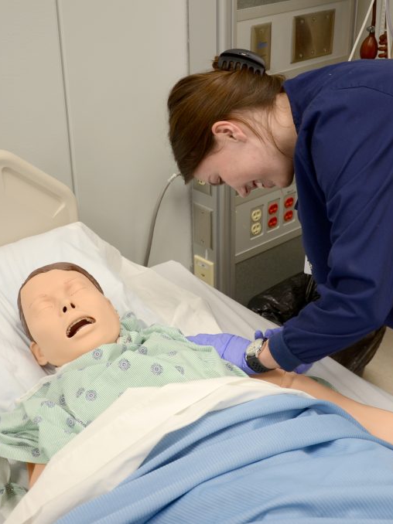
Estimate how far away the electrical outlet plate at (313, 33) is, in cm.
253.4
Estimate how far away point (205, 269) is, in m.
2.666
